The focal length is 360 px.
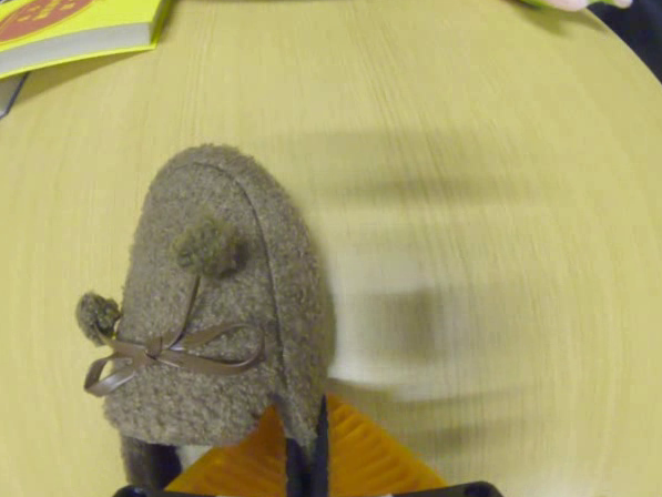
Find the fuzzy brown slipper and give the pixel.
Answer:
[217, 307]

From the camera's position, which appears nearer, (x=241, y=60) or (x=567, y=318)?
(x=567, y=318)

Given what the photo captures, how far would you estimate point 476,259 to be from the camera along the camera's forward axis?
20.2cm

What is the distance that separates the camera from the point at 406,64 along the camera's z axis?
0.795 feet

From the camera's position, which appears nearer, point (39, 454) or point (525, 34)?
point (39, 454)

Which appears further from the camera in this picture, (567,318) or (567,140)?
(567,140)

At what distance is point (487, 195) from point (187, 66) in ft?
0.857

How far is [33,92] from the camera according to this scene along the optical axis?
0.261 metres

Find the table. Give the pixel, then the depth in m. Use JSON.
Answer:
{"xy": [492, 185], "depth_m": 0.214}

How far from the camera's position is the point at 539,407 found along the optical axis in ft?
0.581

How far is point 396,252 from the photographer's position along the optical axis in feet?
0.671

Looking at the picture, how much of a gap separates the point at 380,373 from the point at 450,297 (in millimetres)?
62

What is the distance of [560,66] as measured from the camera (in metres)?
0.246

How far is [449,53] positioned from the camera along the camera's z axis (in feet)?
0.806

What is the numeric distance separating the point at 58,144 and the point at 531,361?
404 millimetres

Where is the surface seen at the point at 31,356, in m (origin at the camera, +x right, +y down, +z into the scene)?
(-0.228, 0.092, 0.196)

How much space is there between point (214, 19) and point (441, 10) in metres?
0.217

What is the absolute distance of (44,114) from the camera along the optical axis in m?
0.249

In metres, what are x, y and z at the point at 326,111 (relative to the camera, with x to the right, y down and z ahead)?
(-0.002, -0.107, 0.232)
